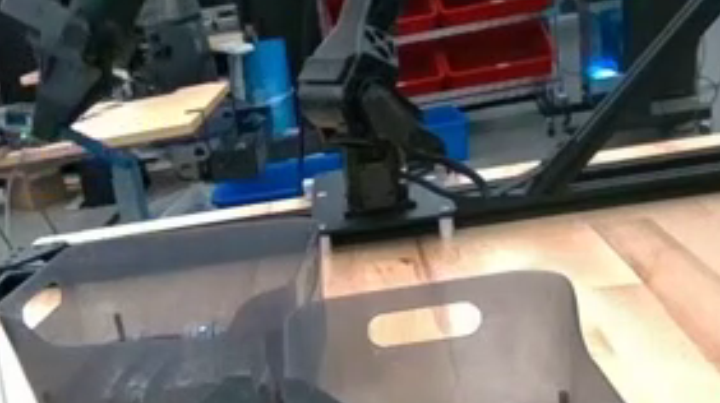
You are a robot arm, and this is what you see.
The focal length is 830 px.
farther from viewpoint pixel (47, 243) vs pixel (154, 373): Pixel (47, 243)
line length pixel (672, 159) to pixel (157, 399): 54 cm
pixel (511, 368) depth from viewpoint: 45 cm
